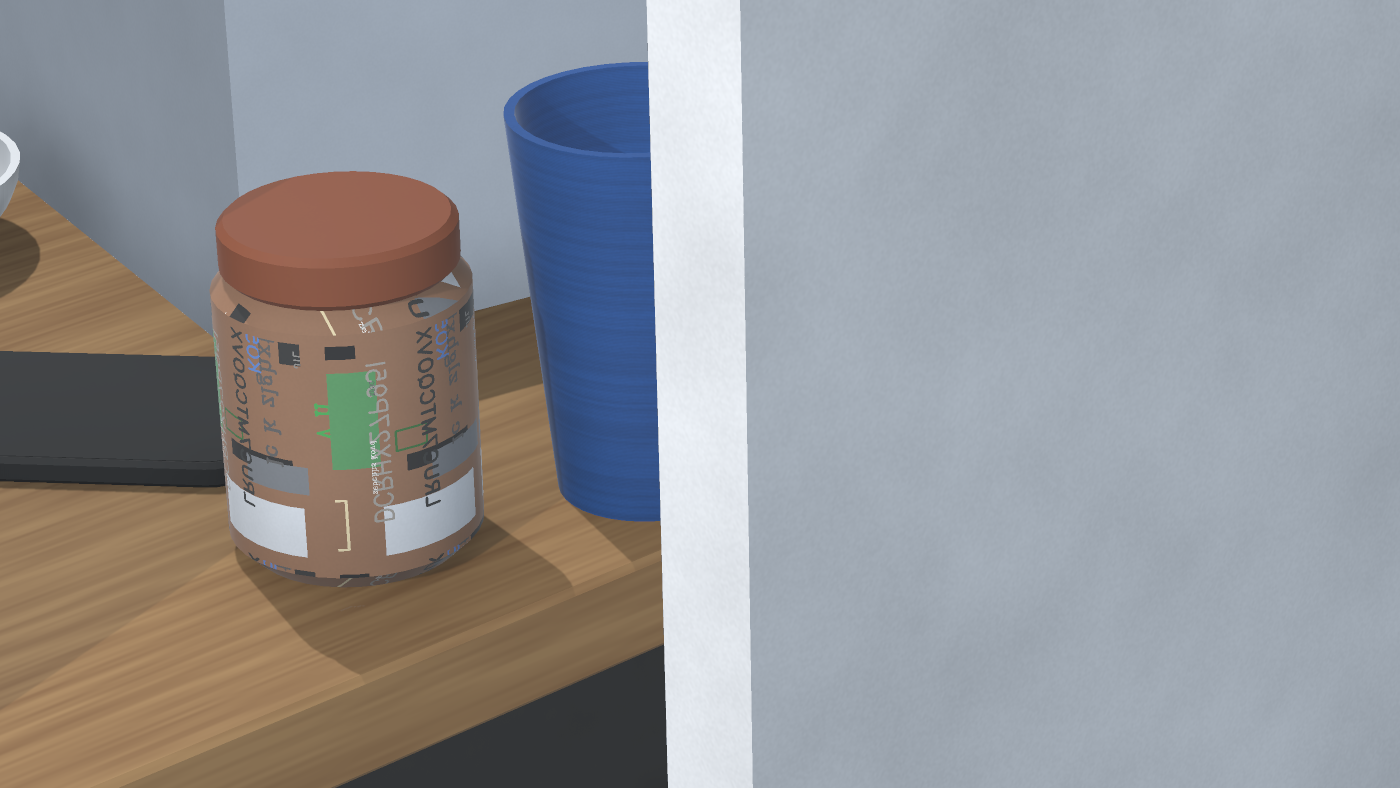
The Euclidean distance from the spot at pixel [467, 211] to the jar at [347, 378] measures 19.4 centimeters.
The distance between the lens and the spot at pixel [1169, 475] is 60.9 centimeters.
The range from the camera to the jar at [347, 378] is 99.1 centimeters.
